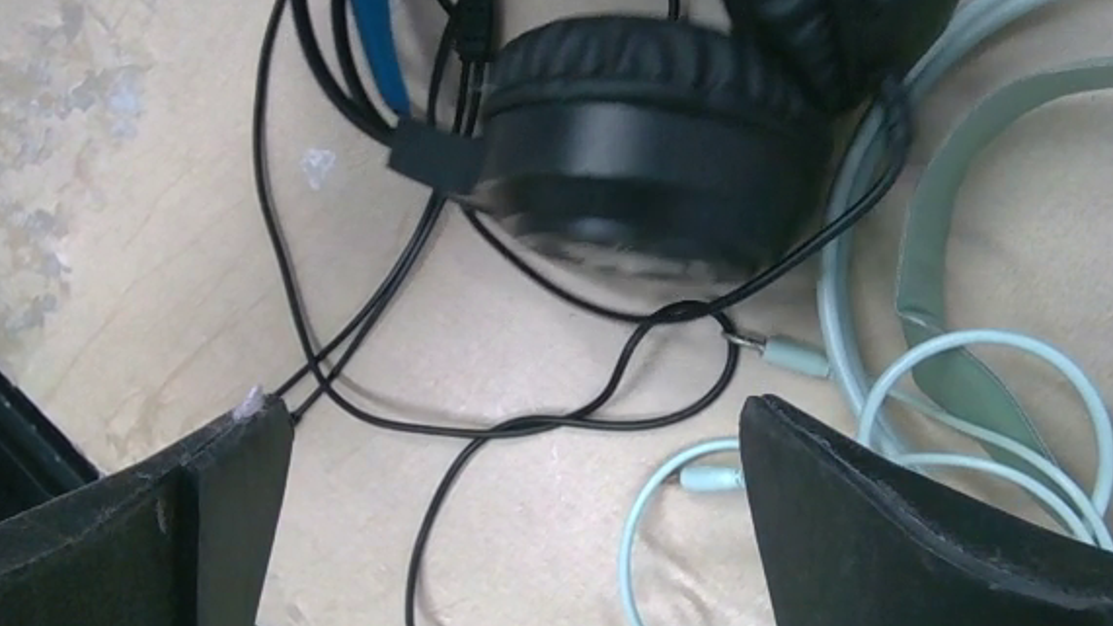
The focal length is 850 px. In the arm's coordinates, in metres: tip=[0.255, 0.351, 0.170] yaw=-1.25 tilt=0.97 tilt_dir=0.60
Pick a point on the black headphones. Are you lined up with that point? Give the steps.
Black headphones: pixel (648, 160)
Spot straight below the gripper: (683, 378)
Error right in the image: about 0.010 m (measured in the arm's xy plane; from this camera angle, the point appears left of the landing spot)
Error up in the image: about 0.056 m
Image right, in the arm's axes = (cos(yaw), sin(yaw)) = (cos(-1.25), sin(-1.25)) = (0.315, -0.949)
Image up, in the arm's axes = (-sin(yaw), cos(yaw)) = (0.949, 0.315)
Move = error right * image right + error up * image up = 0.010 * (0.315, -0.949) + 0.056 * (0.949, 0.315) = (0.056, 0.008) m
Target = tip + move = (0.255, 0.351) + (0.056, 0.008) = (0.311, 0.359) m
Length of the move = sqrt(0.056^2 + 0.008^2) = 0.057 m
Lined up (within 0.02 m)? 0.057 >= 0.02, so no
